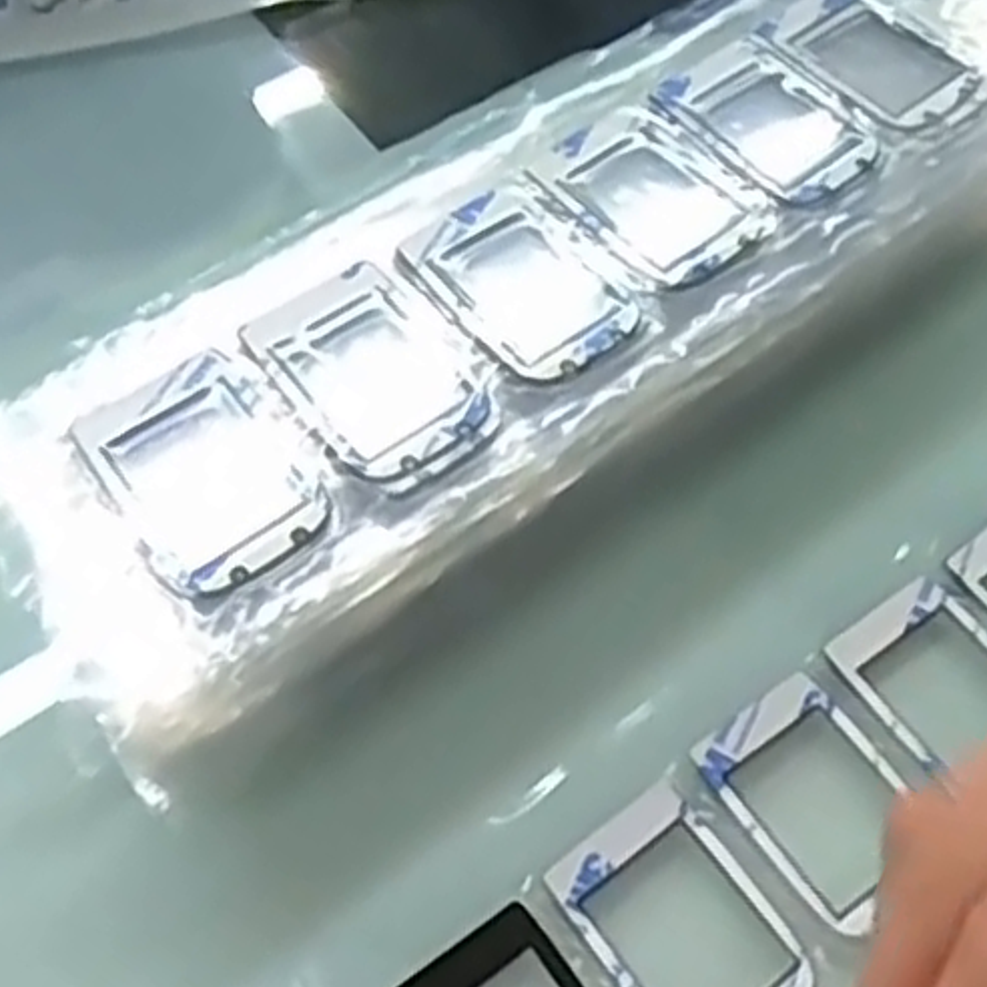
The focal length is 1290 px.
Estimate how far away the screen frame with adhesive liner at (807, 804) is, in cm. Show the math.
Opposite edges: (703, 739), (864, 937)
Actual size ~ 5.5 cm
Apparent size = sqrt((864 - 703)**2 + (937 - 739)**2) = 255 px
Distance = focal length * actual size / apparent size = 1290 * 5.5 / 255 = 27.8 cm
